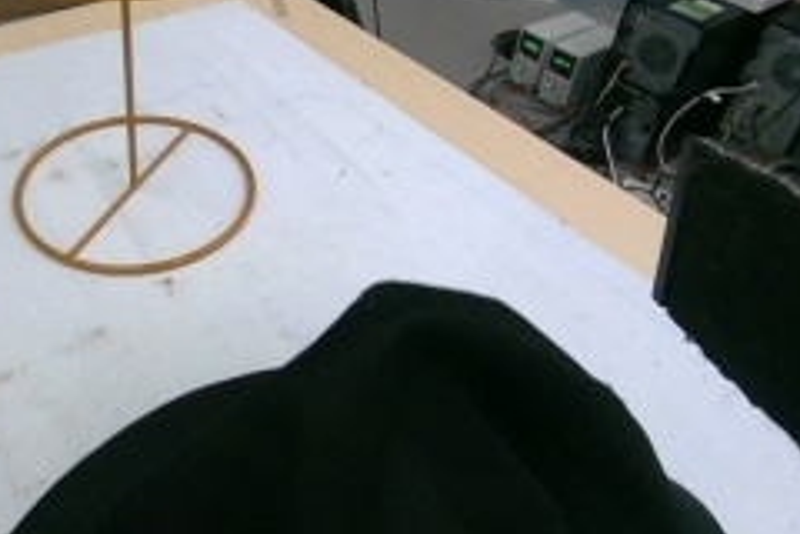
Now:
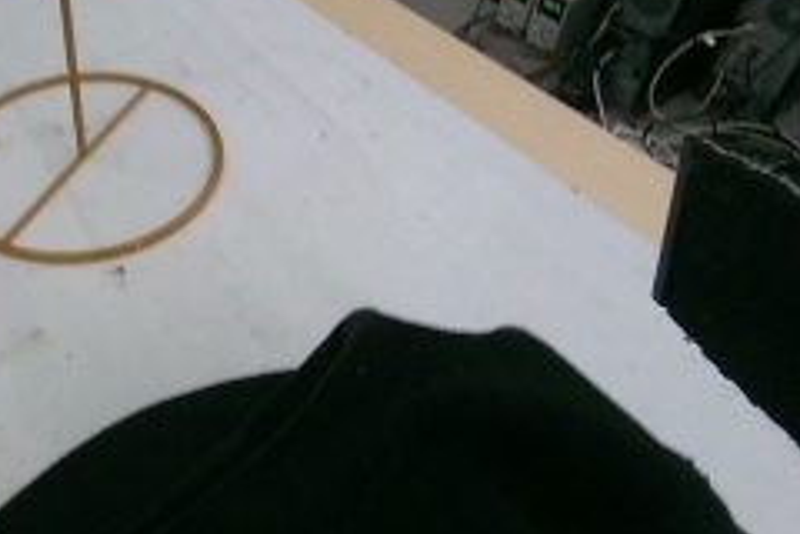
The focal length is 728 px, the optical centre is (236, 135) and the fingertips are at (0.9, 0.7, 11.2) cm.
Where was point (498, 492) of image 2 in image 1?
[467, 404]
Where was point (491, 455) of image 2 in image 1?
[462, 375]
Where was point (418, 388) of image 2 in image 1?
[408, 322]
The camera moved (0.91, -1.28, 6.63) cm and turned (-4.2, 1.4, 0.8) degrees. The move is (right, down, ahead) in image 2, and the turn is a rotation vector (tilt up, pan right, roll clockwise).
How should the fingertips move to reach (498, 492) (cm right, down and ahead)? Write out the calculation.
In image 1: (467, 404)
Lens distortion: small
Without the rotation = (467, 404) rotated by (4.2, -1.4, -0.8) degrees = (446, 340)
Shift in y = 340 - 492 = -152 px
Pixels from centre = 340 - 135 = 205 px
Depth = (focal length × move down - pixels from centre × move ahead) / shift = (728 × (-1.28) - 205 × 6.63) / (-152) = (-931.84 - 1359.15) / (-152) = -2290.99 / (-152) = 15.1 cm
Right of the camera = (x - centre x) × depth / focal length = (498 - 236) × 15.1 / 728 = 5.4 cm
Down from the camera = (y - centre y) × depth / focal length = (492 - 135) × 15.1 / 728 = 7.4 cm
From the fingertips = (right, down, depth) - fingertips = (5.4, 7.4, 15.1) - (0.9, 0.7, 11.2) = (4.5, 6.7, 3.9) cm
Between the fingers? no
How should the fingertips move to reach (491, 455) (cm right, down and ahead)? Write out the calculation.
In image 1: (462, 375)
Lens distortion: small
Without the rotation = (462, 375) rotated by (4.2, -1.4, -0.8) degrees = (441, 313)
Shift in y = 313 - 455 = -142 px
Pixels from centre = 313 - 135 = 178 px
Depth = (focal length × move down - pixels from centre × move ahead) / shift = (728 × (-1.28) - 178 × 6.63) / (-142) = (-931.84 - 1180.14) / (-142) = -2111.98 / (-142) = 14.9 cm
Right of the camera = (x - centre x) × depth / focal length = (491 - 236) × 14.9 / 728 = 5.2 cm
Down from the camera = (y - centre y) × depth / focal length = (455 - 135) × 14.9 / 728 = 6.5 cm
From the fingertips = (right, down, depth) - fingertips = (5.2, 6.5, 14.9) - (0.9, 0.7, 11.2) = (4.3, 5.8, 3.7) cm
Between the fingers? no
